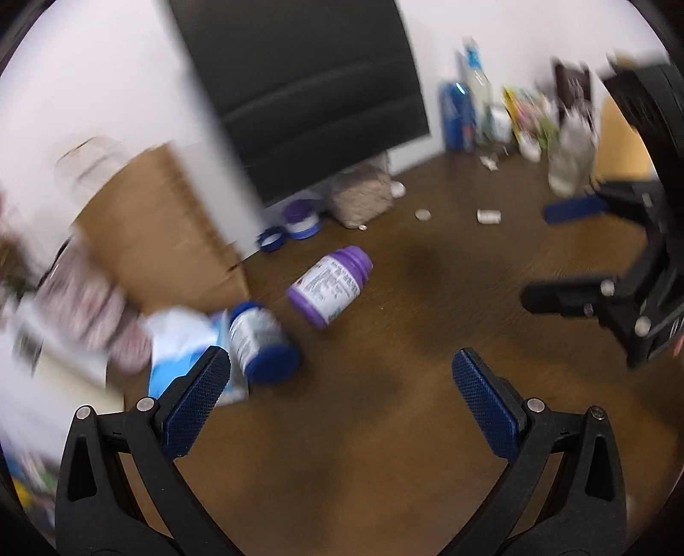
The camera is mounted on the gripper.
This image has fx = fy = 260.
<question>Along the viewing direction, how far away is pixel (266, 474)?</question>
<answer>The depth is 21.0 cm.</answer>
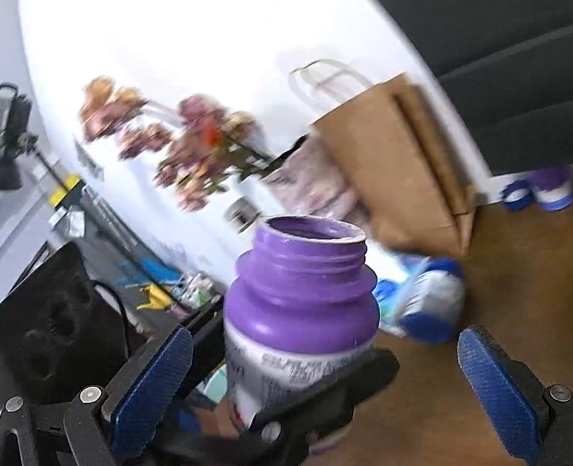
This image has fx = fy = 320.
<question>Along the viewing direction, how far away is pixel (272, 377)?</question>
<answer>The depth is 10.6 cm.</answer>
